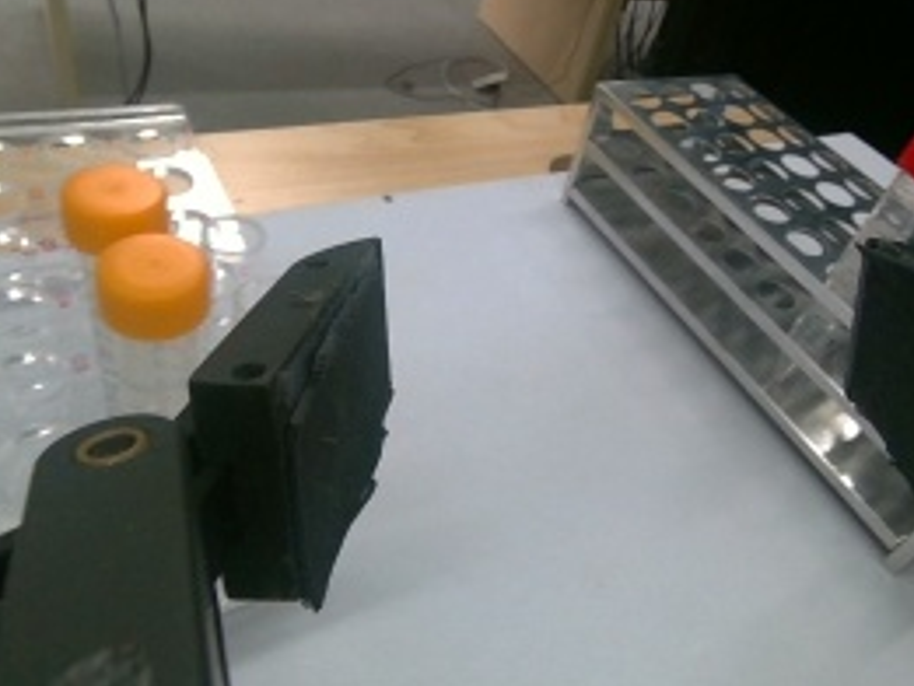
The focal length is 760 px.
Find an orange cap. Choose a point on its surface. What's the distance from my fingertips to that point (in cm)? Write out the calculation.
Where the fingertips would meet: at (606, 330), depth ≈ 11.4 cm
Orange cap: at (152, 274), depth ≈ 14.6 cm
Ahead = object depth − fingertip depth = 14.6 − 11.4 = 3.2 cm
Right of the fingertips ≈ -8.4 cm
Down from the fingertips ≈ -0.9 cm
Distance = √(ahead² + right² + down²) = √(3.2² + (-8.4)² + (-0.9)²) = 9.0 cm
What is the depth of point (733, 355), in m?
0.339
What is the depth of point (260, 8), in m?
2.040
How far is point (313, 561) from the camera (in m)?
0.075
